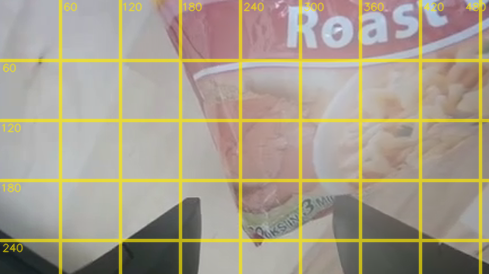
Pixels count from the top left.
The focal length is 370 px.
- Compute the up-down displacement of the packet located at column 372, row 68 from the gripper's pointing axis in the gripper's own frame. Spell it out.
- four centimetres up
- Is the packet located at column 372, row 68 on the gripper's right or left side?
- right
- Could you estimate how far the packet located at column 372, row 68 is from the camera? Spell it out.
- eight centimetres
